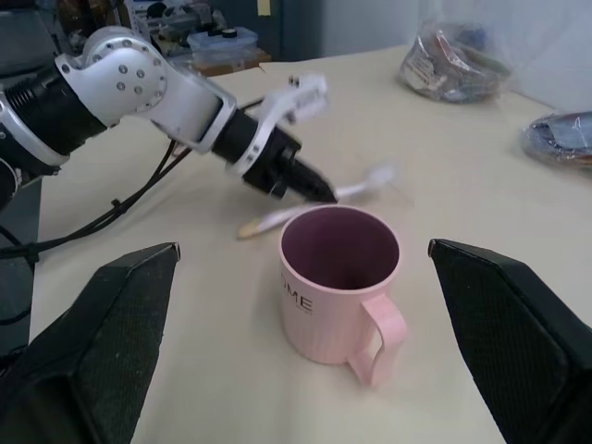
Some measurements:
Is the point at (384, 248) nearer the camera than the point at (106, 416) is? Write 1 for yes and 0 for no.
0

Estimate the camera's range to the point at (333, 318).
0.226 m

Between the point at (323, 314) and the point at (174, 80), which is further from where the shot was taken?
The point at (174, 80)

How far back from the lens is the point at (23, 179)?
0.275 m

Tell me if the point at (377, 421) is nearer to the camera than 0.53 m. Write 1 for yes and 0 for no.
1

